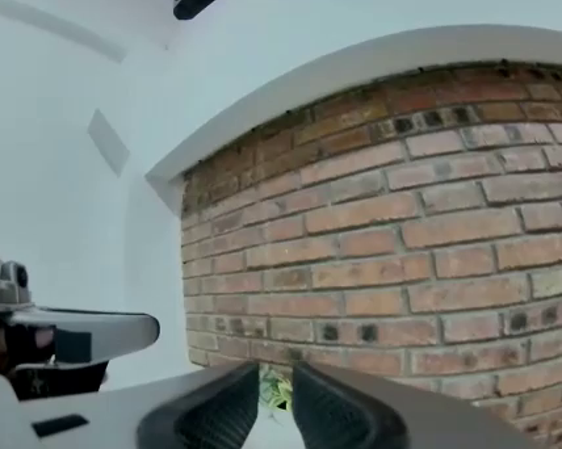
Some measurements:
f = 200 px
By my estimate, point 289,326 is 15.8 inches from the camera.
By my estimate, point 101,238 is 21.6 inches from the camera.
By my estimate, point 255,146 is 22.7 inches from the camera.
By my estimate, point 344,259 is 15.0 inches from the camera.
By my estimate, point 230,326 is 19.0 inches from the camera.
By my estimate, point 389,293 is 12.8 inches from the camera.
Straight-line distance, point 389,293 to point 344,259: 4.2 inches.
